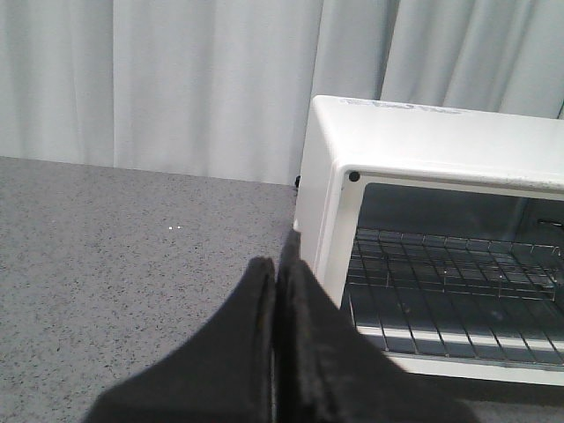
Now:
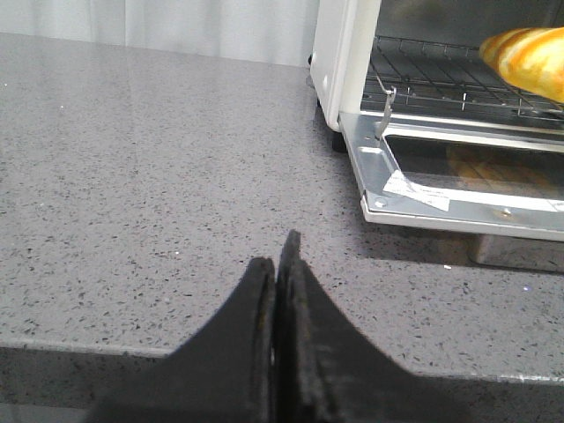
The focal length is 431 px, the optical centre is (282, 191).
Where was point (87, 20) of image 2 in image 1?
[76, 145]
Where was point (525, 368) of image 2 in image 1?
out of view
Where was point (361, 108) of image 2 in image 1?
hidden
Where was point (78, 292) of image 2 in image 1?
out of view
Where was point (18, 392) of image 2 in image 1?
out of view
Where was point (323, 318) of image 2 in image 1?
on the gripper
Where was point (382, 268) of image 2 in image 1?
out of view
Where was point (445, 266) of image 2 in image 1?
out of view
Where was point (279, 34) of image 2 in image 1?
[266, 157]
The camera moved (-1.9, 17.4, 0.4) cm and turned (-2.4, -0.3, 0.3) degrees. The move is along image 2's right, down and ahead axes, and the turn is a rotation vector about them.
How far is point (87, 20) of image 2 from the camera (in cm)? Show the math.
Same point in image 1: (76, 145)
Lens distortion: small
Corrected for the turn = (76, 145) rotated by (2.4, 0.3, -0.3) degrees = (77, 128)
Parallax in y = 128 − 20 = 108 px
Pixels from centre = 128 − 191 = -63 px
Depth = (focal length × move down − pixels from centre × move ahead) ÷ parallax = (431 × 17.4 − (-63) × 0.4) ÷ 108 = (7499.4 − (-25.2)) ÷ 108 = 7524.6 ÷ 108 = 69.7 cm
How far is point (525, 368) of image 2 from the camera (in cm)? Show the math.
Same point in image 1: out of view, so can't triangulate
Depth by eye ≈ 19.3 cm
